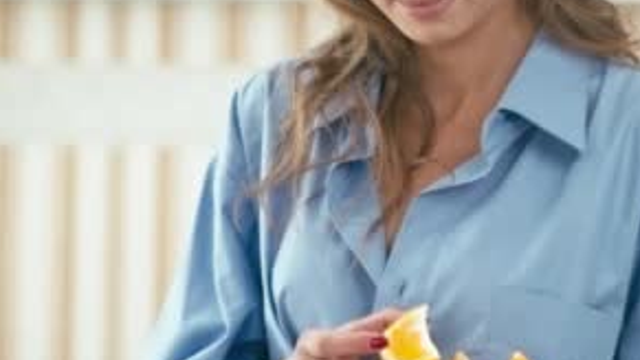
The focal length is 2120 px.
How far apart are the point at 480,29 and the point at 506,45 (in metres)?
0.03

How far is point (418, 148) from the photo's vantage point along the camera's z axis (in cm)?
178

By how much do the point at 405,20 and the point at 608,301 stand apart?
272 mm

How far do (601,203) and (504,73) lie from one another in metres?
0.16

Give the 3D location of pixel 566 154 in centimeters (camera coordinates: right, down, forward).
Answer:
(20, -2, 170)

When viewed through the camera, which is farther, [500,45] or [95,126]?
[95,126]

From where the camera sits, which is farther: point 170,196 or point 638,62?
point 170,196

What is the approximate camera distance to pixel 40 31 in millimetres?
3578

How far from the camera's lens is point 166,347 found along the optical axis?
1820 mm

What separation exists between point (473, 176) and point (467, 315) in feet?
0.39

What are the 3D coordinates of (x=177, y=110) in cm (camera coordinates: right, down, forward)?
(-24, -12, 358)

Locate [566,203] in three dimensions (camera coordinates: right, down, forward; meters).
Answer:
(0.19, 0.02, 1.67)

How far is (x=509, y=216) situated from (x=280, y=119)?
0.76ft

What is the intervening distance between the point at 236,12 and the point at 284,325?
1838 mm

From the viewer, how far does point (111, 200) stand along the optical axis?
3.60 m

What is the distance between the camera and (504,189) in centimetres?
170

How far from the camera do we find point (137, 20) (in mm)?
3562

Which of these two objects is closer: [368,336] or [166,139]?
[368,336]

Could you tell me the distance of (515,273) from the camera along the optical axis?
165 cm

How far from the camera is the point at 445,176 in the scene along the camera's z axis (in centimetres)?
172

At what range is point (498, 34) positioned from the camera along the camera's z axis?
1.77 m
